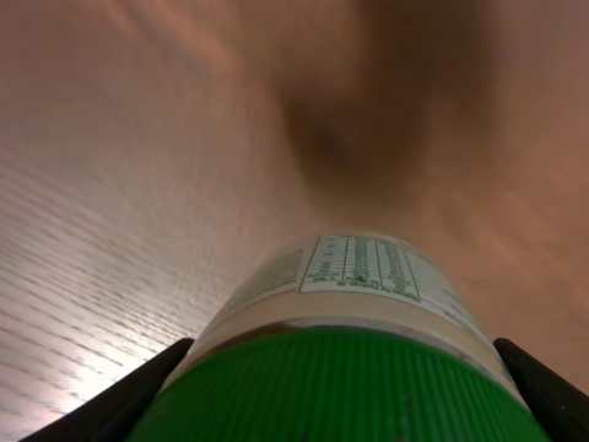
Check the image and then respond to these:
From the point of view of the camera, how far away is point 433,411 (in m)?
0.050

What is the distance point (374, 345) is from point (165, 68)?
16.9cm

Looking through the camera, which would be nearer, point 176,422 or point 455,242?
point 176,422

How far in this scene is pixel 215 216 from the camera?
0.656ft

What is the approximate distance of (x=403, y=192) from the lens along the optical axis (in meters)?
0.213

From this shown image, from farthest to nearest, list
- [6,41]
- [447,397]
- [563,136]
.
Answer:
[563,136] > [6,41] > [447,397]

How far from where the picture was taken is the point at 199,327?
20.9cm

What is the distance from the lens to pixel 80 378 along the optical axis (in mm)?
203

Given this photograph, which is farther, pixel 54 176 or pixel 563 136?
pixel 563 136

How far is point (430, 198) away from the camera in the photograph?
0.709 feet

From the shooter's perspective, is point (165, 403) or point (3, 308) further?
point (3, 308)

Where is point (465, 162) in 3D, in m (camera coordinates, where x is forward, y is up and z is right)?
(0.215, 0.033, 0.096)

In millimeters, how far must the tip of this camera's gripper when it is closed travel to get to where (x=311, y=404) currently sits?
45

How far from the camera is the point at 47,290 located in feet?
0.636

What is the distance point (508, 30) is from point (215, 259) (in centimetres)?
19.9

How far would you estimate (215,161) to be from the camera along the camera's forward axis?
196mm

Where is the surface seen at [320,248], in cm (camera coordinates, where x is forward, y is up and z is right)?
(9.7, -0.7, 0.7)

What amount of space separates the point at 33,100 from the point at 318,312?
17.3cm

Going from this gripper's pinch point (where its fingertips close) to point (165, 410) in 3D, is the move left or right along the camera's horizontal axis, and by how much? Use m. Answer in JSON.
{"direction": "left", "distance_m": 0.028}

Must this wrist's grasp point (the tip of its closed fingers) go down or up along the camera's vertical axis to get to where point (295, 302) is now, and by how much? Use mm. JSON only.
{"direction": "up", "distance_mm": 19}

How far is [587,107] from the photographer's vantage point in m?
0.220

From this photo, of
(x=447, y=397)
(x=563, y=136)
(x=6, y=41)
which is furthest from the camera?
(x=563, y=136)

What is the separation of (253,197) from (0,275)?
116 mm

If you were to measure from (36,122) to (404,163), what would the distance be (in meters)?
0.172

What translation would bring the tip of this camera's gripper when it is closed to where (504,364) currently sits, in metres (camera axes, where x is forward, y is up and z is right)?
(-0.019, 0.005, 0.033)

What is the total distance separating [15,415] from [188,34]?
0.641ft

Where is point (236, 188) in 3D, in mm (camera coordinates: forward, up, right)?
(199, 16, -28)
